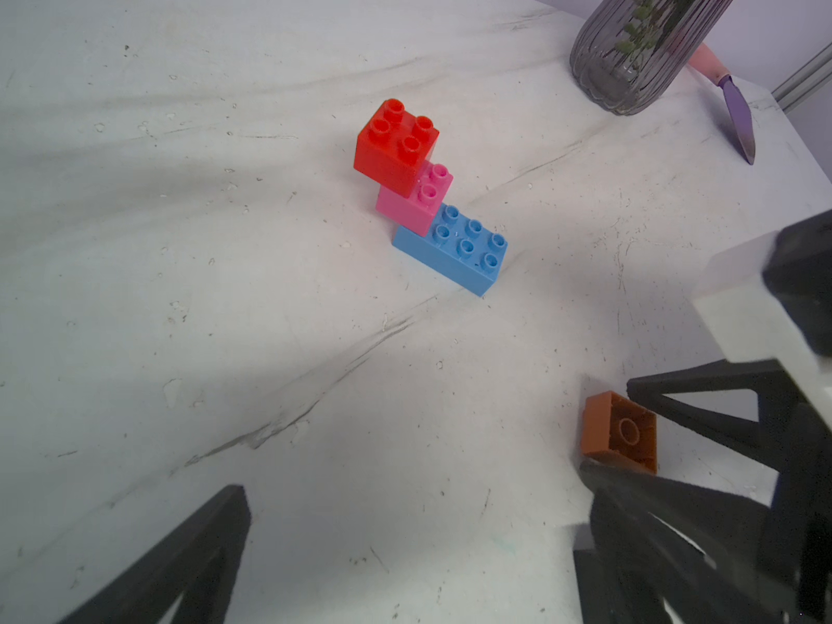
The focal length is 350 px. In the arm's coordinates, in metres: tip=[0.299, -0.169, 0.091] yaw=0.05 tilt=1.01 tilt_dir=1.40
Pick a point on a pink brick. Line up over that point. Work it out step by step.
Pink brick: at (413, 211)
Where the gripper would land: (372, 509)
Gap right in the picture ~ 0.005 m
Gap up in the picture ~ 0.129 m
Picture right, in the arm's axes = (cos(yaw), sin(yaw)) = (cos(0.05), sin(0.05)) = (0.999, 0.050)
Picture up, in the arm's axes = (-sin(yaw), cos(yaw)) = (-0.050, 0.999)
Move = gap right * picture right + gap up * picture up = 0.005 * (0.999, 0.050) + 0.129 * (-0.050, 0.999) = (-0.001, 0.129) m
New position = tip + move = (0.299, -0.169) + (-0.001, 0.129) = (0.298, -0.040) m
Distance to move = sqrt((-0.001)**2 + 0.129**2) = 0.129 m
Already lined up (within 0.02 m)? 0.129 >= 0.02, so no
